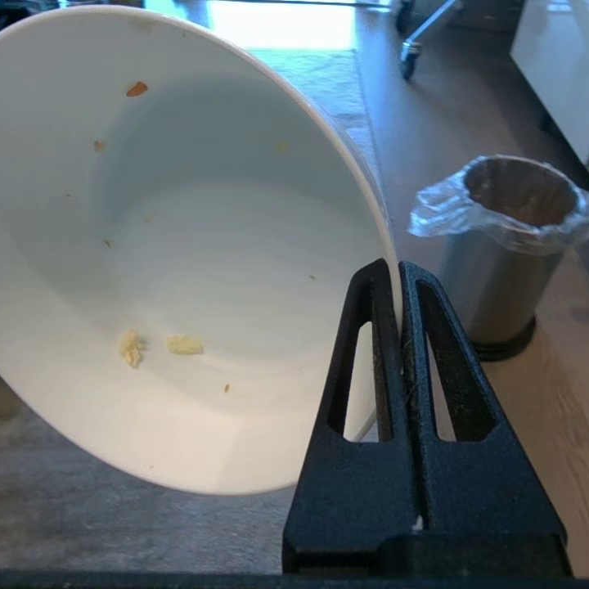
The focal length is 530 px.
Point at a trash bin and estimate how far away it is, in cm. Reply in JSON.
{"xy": [490, 279], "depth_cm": 85.7}
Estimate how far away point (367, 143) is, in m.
1.451
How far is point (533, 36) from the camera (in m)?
1.587
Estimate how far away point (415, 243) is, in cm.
119.9
